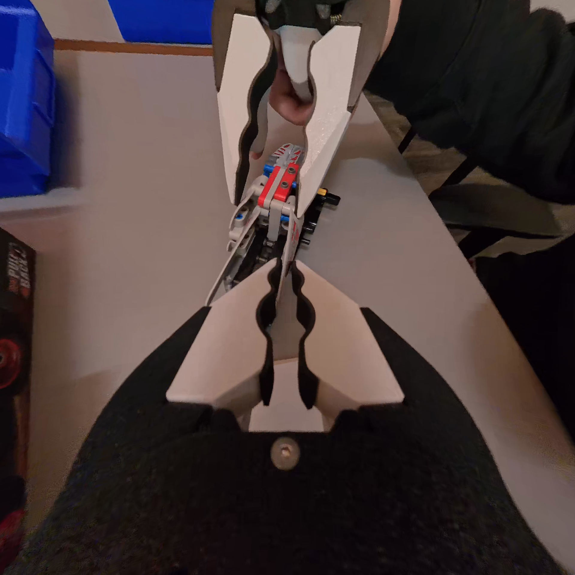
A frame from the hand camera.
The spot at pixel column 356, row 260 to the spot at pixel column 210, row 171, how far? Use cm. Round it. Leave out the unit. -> 19
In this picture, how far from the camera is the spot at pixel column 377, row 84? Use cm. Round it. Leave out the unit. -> 23
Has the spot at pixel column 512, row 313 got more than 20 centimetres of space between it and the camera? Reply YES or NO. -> YES
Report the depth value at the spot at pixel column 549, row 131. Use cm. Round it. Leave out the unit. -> 24
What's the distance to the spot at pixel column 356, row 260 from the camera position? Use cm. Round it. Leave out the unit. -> 27
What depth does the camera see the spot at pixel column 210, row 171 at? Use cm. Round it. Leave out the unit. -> 28
